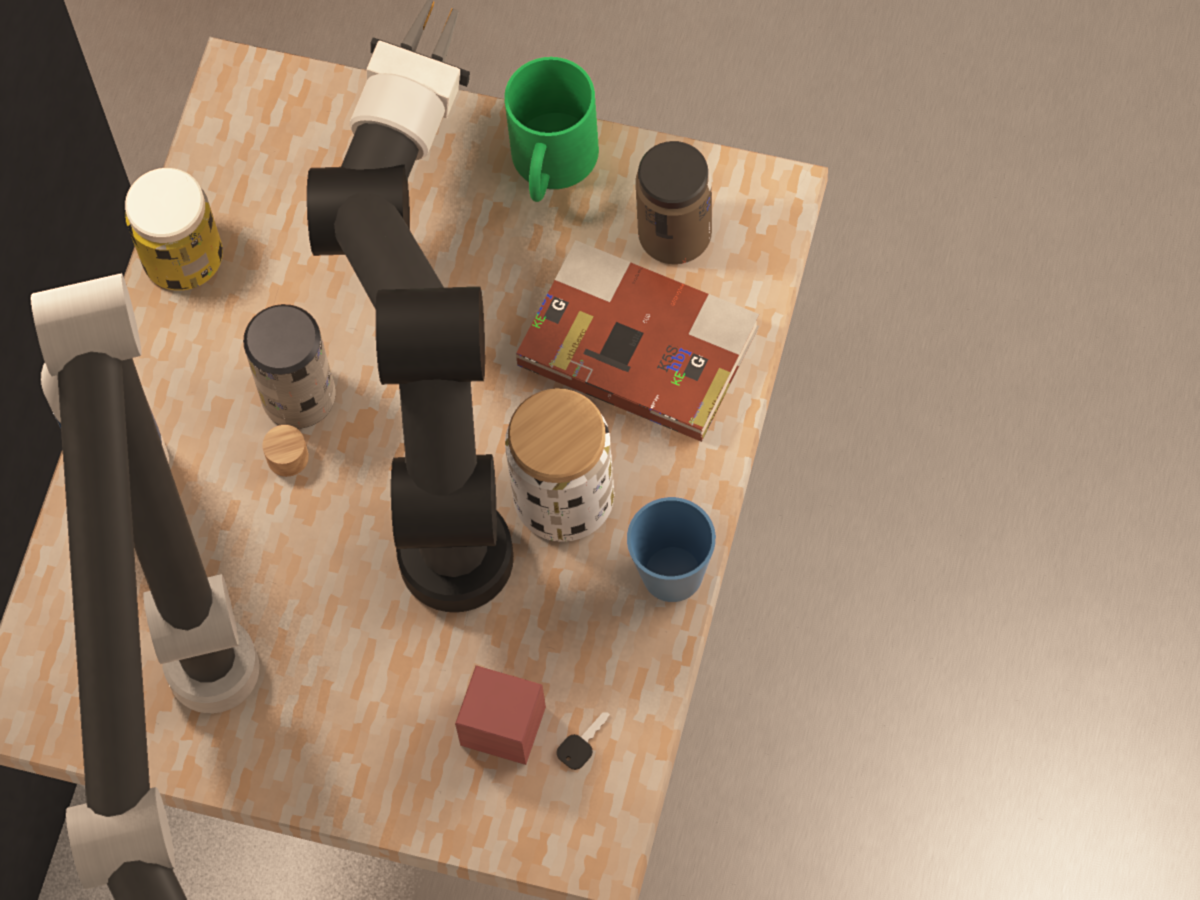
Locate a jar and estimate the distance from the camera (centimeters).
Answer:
[173,229], 275.1 centimeters

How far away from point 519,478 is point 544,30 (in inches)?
58.11

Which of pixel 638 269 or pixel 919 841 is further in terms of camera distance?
pixel 919 841

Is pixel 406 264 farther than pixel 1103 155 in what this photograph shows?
No

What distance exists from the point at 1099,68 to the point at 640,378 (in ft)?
4.553

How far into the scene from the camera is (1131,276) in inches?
151.15

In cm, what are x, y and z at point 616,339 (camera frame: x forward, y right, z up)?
(278.4, 1.4, 9.7)

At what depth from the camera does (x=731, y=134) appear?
3937 mm

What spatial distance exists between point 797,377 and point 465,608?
1.174m

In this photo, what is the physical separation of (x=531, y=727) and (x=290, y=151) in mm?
614

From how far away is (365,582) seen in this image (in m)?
2.728

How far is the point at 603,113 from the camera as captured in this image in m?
3.955

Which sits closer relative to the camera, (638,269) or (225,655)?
(225,655)

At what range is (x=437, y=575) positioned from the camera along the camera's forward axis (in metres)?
2.690

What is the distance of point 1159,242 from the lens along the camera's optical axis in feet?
12.651

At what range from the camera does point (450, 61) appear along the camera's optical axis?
3.992 m

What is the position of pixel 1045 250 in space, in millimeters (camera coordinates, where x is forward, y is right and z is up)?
(3857, 542, 243)

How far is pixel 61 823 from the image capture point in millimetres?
3601
